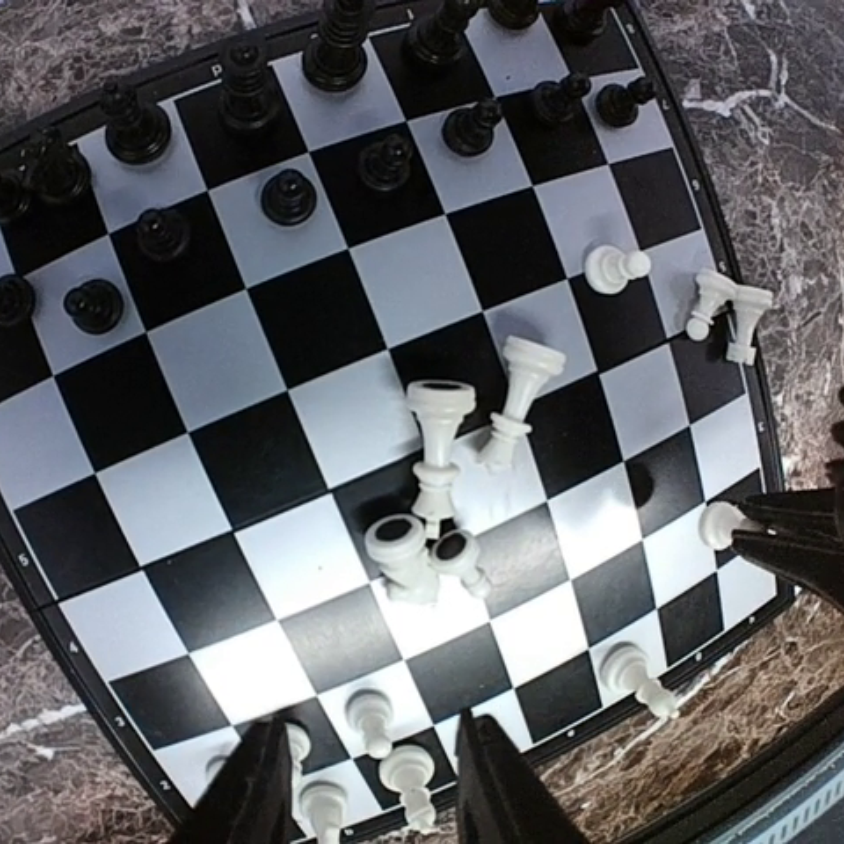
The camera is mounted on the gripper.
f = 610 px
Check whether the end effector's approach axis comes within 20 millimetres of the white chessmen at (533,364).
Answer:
nope
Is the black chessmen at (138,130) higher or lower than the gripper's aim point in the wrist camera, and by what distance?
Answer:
102 millimetres up
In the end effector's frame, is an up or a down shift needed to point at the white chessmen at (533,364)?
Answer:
up
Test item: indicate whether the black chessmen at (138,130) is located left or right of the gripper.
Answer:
left
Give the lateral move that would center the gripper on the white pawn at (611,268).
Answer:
77 millimetres right
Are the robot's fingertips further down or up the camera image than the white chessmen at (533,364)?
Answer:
down
